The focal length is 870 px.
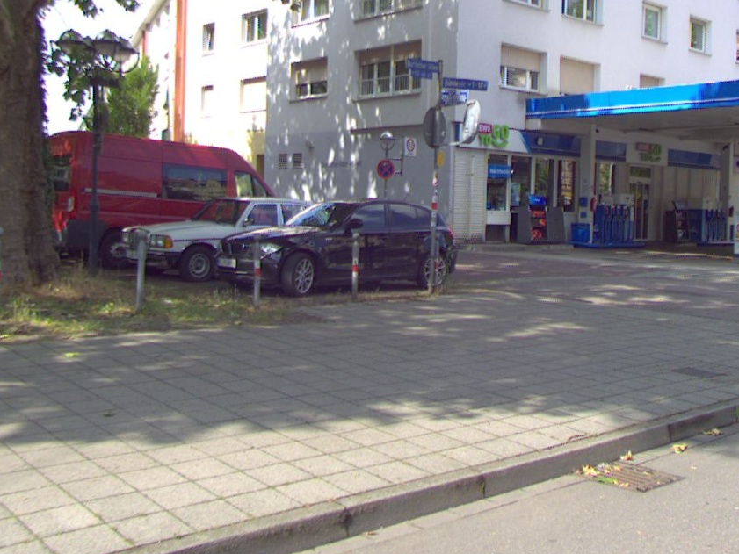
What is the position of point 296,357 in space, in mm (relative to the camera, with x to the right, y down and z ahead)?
(-647, 684, 7794)

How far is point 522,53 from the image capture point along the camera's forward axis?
29.2 metres

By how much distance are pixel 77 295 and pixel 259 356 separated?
399 cm

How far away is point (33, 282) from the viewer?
1085 cm

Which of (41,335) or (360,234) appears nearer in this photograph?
(41,335)

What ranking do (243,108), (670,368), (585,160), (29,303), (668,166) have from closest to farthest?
1. (670,368)
2. (29,303)
3. (585,160)
4. (668,166)
5. (243,108)

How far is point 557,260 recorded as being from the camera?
930 inches

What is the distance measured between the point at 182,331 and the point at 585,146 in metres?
24.4

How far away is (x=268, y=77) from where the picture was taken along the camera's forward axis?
1363 inches

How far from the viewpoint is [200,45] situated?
40.6 metres

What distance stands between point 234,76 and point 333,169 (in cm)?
965

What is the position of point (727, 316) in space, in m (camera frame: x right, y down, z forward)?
(4.91, 0.51, 12.04)

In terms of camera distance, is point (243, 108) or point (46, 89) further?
point (243, 108)

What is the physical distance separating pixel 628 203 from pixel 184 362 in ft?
90.2

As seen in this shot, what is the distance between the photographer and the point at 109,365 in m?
7.11

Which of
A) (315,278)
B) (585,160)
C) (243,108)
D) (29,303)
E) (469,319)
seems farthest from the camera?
(243,108)

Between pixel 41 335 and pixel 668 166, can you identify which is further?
pixel 668 166

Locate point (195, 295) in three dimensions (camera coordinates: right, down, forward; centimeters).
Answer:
(-239, 23, 1203)

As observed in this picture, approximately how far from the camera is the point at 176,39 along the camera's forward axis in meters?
43.9

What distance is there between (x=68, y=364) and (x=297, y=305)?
4471 mm

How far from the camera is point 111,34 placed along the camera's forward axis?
13303 millimetres

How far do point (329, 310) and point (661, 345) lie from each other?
155 inches

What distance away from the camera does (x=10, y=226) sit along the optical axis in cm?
1074
